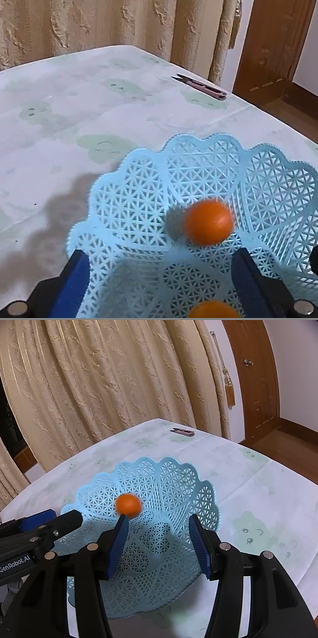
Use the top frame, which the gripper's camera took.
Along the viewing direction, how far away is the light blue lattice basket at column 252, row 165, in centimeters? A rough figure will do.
Roughly 23 cm.
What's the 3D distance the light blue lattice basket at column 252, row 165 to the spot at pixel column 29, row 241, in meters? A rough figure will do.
Roughly 0.20 m.
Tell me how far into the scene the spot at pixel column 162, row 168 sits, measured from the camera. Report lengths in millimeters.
Roughly 215 mm.
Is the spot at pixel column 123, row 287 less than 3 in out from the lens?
No.
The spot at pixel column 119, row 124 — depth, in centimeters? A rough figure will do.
Roughly 33 cm.
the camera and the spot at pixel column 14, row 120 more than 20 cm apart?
Yes.
